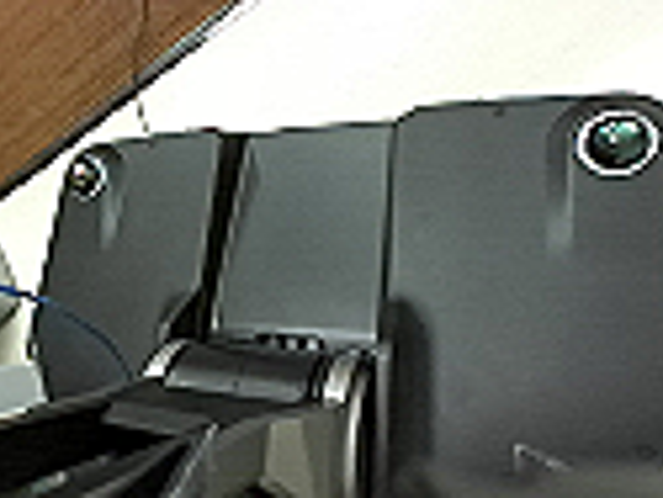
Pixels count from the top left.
camera range to pixel (145, 166): 55cm
sensor-to-pixel (570, 267) distance: 40cm
measured depth of pixel (395, 256): 43cm
more remote of pixel (230, 304) and pixel (145, 98): Pixel (145, 98)
pixel (628, 98) camera range: 37cm
pixel (655, 458) depth: 36cm
direct distance pixel (395, 256)–pixel (145, 98): 65cm
